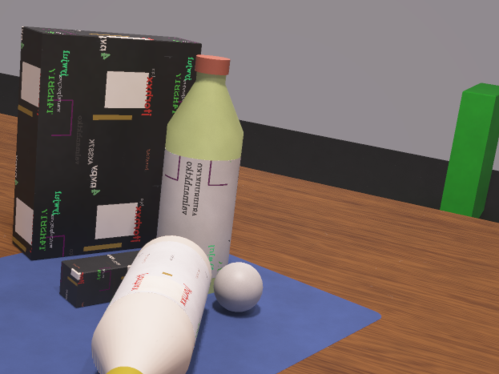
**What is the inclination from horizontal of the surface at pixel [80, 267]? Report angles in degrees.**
0°

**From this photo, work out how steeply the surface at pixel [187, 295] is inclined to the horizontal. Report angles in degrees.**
44°

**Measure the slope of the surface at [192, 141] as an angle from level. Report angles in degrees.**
90°

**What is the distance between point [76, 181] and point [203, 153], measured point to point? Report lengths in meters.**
0.14 meters

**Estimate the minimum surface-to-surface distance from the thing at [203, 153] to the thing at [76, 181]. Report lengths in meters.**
0.06 meters

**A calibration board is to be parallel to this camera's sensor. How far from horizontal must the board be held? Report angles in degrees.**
75°

